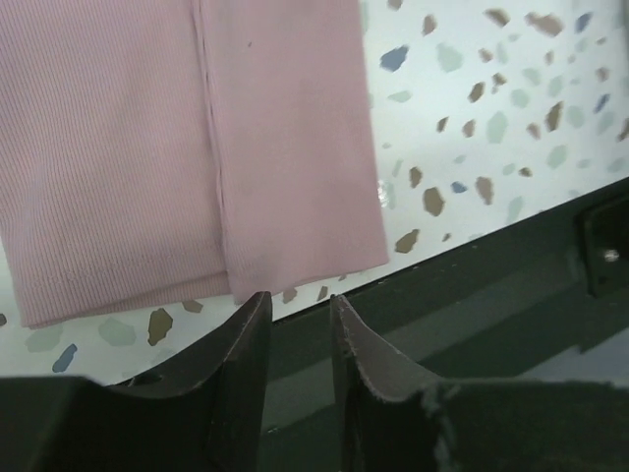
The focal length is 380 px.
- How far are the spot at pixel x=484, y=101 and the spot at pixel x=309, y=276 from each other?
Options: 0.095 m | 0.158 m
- 0.158 m
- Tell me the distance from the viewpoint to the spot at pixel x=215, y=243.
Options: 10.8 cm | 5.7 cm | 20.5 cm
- 20.5 cm
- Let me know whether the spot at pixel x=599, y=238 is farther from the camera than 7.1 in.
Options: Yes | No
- Yes
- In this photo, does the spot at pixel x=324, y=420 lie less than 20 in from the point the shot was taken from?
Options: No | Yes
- Yes
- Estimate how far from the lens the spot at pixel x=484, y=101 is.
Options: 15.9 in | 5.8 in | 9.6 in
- 9.6 in
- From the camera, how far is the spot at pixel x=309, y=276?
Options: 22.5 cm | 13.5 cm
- 22.5 cm
